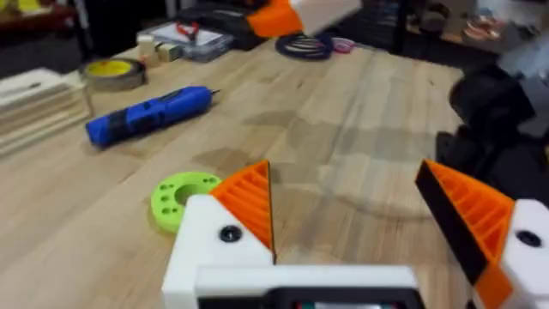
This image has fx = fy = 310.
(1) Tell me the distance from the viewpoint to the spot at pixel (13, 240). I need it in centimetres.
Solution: About 31.4 centimetres.
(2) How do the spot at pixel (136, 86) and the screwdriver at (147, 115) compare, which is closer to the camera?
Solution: Going with the screwdriver at (147, 115).
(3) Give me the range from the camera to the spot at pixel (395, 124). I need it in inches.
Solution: Roughly 22.6 inches.
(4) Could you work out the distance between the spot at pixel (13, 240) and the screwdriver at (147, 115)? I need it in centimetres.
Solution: 22.3 centimetres
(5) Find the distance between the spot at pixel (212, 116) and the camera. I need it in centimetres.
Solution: The depth is 53.9 centimetres.
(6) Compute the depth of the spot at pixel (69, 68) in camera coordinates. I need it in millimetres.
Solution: It's roughly 2507 millimetres from the lens.
